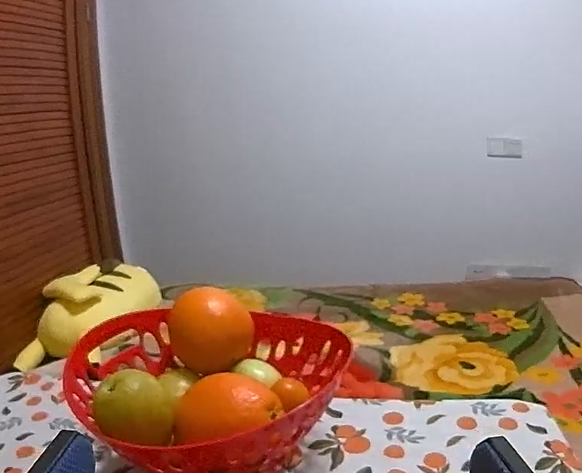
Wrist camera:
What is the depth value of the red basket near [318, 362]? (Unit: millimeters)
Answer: 421mm
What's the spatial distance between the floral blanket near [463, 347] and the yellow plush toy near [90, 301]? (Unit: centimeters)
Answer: 94.7cm
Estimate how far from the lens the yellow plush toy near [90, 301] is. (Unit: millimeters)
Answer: 1073mm
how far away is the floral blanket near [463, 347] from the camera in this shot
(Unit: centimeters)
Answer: 112.1cm
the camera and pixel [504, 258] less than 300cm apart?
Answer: yep
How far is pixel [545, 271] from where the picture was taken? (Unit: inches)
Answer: 83.4in
